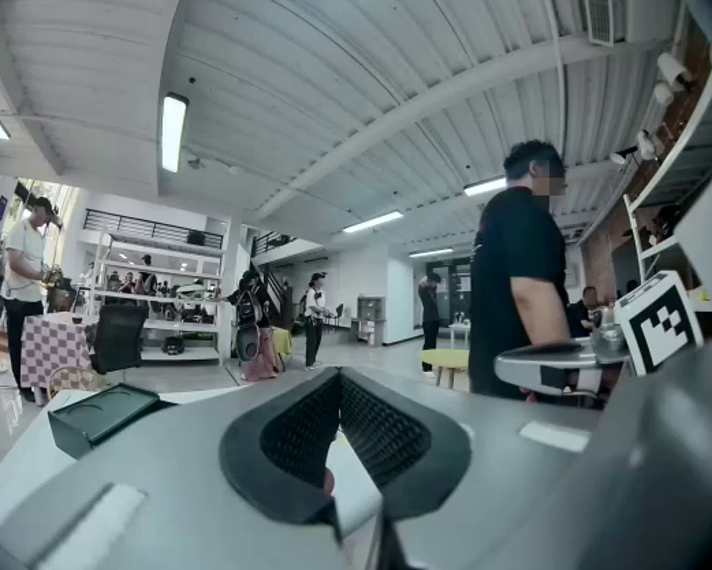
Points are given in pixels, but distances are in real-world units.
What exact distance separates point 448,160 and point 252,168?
2754 millimetres

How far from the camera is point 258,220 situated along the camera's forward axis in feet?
13.33

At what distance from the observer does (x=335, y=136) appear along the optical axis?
6.641ft

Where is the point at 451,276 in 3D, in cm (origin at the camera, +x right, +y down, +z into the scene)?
(275.1, -21.5, 569.5)

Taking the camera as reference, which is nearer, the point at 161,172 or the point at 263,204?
the point at 161,172

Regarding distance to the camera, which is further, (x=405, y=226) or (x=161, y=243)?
(x=405, y=226)

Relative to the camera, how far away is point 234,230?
3.58 meters

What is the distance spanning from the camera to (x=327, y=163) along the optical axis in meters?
2.31

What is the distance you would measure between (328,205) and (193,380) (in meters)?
3.65

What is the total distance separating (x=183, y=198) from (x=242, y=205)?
114.6 centimetres

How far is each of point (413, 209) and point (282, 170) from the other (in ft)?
8.46

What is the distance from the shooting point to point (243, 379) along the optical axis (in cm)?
254.3

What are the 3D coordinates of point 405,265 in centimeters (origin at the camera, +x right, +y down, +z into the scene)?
(149.9, -57.4, 620.2)

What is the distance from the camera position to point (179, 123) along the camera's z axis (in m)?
1.13

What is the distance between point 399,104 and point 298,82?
0.97 m

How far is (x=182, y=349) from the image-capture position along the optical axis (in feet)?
8.80

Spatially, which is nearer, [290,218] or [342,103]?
[342,103]

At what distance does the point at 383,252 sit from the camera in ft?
18.73

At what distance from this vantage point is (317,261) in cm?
627.7

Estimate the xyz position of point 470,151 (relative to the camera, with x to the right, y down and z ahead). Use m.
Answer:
(1.494, -1.682, 2.170)

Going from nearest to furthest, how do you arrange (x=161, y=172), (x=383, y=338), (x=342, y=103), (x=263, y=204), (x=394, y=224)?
(x=342, y=103) → (x=161, y=172) → (x=263, y=204) → (x=394, y=224) → (x=383, y=338)

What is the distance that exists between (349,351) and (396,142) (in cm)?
432.3

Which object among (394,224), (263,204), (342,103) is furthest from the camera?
(394,224)
